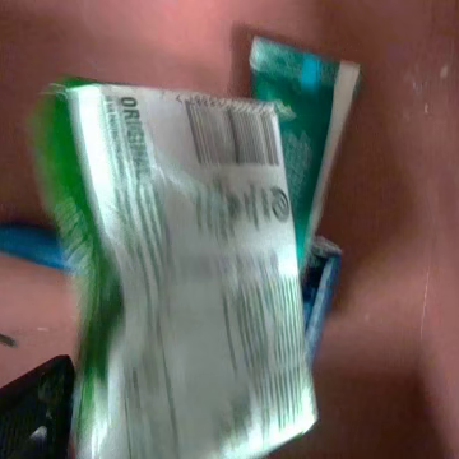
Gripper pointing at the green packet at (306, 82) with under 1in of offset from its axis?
No.
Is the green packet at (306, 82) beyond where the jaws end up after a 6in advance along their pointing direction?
No.
